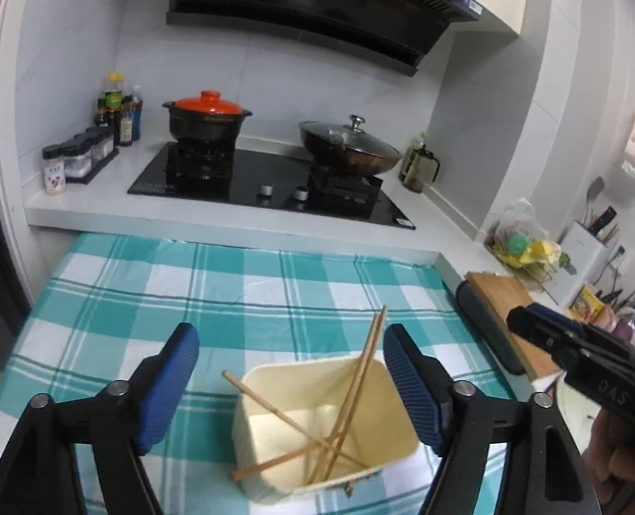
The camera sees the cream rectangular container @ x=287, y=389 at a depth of 30.5 centimeters.
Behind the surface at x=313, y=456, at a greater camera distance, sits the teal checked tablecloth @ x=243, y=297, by 19.7 centimeters.
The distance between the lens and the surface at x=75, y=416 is 5.6 centimeters.
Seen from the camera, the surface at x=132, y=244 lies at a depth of 51.5 centimeters.
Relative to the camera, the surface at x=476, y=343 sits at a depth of 57.5 centimeters.
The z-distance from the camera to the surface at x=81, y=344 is 31.8 centimeters.
